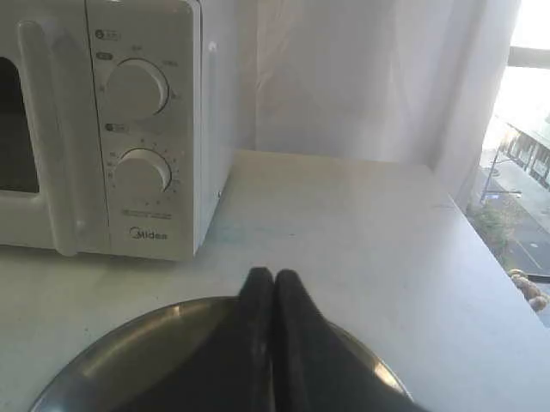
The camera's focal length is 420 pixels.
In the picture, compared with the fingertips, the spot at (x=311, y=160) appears higher.
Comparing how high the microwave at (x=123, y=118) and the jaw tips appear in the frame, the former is higher.
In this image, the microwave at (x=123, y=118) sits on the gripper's left.
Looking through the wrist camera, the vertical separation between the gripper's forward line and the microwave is 5 millimetres up.
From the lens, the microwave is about 346 millimetres away.
